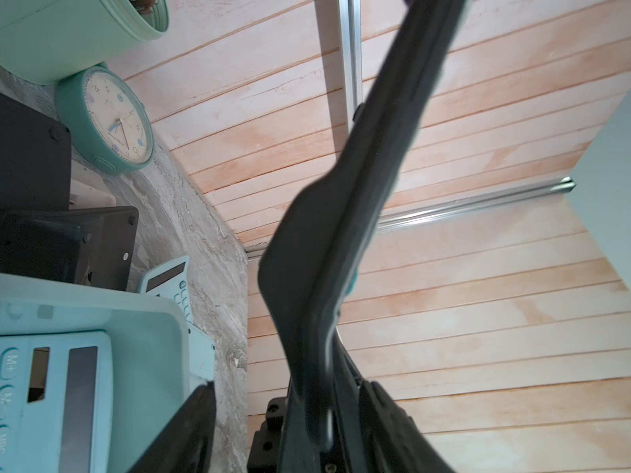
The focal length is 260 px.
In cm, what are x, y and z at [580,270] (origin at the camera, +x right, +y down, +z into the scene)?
(63.2, 7.8, 70.9)

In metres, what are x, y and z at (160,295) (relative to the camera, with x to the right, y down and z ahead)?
(-0.224, 0.079, 0.358)

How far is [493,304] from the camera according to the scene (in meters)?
0.703

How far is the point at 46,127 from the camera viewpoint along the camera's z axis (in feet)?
0.710

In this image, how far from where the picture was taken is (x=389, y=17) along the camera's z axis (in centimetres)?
43.2

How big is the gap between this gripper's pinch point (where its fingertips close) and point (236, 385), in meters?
0.591

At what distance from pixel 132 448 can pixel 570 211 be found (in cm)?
102.4

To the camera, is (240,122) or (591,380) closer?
(240,122)

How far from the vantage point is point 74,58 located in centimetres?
24.3

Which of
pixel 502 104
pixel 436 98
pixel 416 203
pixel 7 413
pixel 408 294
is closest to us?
pixel 7 413

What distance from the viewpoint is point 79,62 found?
9.82 inches

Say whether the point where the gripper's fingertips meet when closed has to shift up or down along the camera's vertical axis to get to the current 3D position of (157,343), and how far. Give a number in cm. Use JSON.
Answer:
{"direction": "down", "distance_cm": 3.3}

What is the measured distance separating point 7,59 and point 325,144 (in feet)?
1.611

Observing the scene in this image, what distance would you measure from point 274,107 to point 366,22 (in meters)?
0.194

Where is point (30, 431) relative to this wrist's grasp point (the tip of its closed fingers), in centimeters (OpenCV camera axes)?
(-17.5, 6.7, 5.7)

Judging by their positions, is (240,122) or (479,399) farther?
(479,399)

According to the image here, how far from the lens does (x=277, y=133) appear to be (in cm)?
55.6

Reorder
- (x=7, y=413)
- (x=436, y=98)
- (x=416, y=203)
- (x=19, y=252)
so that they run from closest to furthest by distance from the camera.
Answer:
(x=7, y=413) → (x=19, y=252) → (x=436, y=98) → (x=416, y=203)

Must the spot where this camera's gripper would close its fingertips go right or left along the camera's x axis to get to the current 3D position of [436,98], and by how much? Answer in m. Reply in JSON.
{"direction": "right", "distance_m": 0.246}

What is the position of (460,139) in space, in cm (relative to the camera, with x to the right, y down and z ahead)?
(32.7, -20.6, 65.2)

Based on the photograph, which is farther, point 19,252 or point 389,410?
point 19,252

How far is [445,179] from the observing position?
0.751 metres

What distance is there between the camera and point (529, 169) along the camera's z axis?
2.533ft

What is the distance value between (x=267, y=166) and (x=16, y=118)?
1.465 feet

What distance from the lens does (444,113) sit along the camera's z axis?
23.18 inches

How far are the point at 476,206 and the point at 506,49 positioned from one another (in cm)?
39.6

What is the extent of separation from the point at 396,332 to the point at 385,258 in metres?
0.194
